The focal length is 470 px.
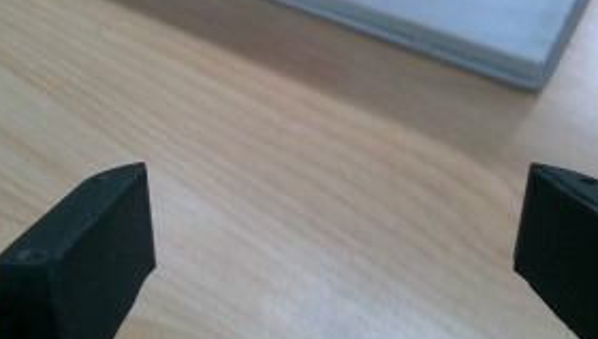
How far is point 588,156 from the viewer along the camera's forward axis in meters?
0.191

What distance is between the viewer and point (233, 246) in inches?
6.71

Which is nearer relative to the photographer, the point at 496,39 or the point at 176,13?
the point at 496,39

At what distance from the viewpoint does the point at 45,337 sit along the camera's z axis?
0.065m

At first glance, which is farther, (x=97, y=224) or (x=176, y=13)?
(x=176, y=13)

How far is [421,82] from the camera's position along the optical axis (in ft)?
0.729

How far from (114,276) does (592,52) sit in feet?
0.814

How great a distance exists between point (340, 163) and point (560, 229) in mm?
112

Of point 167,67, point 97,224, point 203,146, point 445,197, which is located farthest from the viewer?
point 167,67

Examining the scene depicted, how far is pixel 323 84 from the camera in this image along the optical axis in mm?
224

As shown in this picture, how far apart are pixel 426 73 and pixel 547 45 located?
56 mm

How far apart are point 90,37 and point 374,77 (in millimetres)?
158

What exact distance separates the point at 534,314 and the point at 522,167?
0.205 feet

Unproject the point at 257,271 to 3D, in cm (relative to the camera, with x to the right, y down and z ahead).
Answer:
(-1.5, 3.6, 16.4)

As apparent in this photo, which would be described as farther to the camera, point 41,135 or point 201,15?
point 201,15

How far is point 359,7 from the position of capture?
9.34 inches

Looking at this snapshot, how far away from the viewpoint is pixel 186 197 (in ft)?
0.606

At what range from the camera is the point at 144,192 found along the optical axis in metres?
0.092

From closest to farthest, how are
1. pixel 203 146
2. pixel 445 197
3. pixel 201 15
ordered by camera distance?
pixel 445 197, pixel 203 146, pixel 201 15

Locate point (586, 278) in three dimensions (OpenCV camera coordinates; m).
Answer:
(0.050, 0.019, 0.081)

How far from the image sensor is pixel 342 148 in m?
0.198

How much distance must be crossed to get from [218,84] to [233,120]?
0.027 metres

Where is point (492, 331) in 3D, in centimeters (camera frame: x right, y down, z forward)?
(6.1, 5.2, 14.9)
